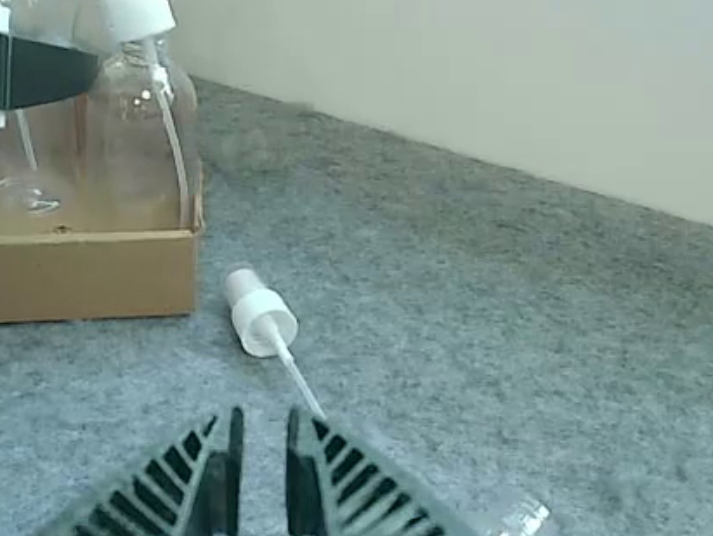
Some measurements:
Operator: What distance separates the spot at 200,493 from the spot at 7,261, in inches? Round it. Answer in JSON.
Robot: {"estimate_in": 8}
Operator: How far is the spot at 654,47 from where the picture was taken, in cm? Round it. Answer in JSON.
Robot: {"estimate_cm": 41}
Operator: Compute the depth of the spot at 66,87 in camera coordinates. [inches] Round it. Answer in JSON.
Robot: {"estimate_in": 10}
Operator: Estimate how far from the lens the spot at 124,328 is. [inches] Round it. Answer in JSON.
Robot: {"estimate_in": 12}
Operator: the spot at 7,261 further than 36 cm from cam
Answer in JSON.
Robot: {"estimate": false}
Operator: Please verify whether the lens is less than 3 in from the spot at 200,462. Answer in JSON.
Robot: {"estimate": false}
